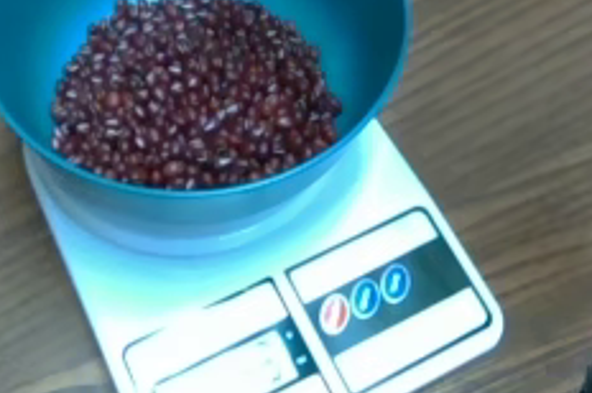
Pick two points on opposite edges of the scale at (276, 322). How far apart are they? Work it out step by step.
Real span ≈ 15.1 cm
Edge pixels: (96, 333), (428, 195)
Apparent span = sqrt((428 - 96)^2 + (333 - 195)^2) = 360 px
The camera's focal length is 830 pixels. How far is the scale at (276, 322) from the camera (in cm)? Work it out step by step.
Depth = focal length * real span / apparent span = 830 * 15.1 / 360 = 34.8 cm
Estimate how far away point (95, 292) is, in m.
0.337
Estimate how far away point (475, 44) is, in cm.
43.0
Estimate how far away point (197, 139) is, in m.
0.340
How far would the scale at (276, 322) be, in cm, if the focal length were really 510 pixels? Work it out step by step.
Depth = focal length * real span / apparent span = 510 * 15.1 / 360 = 21.4 cm
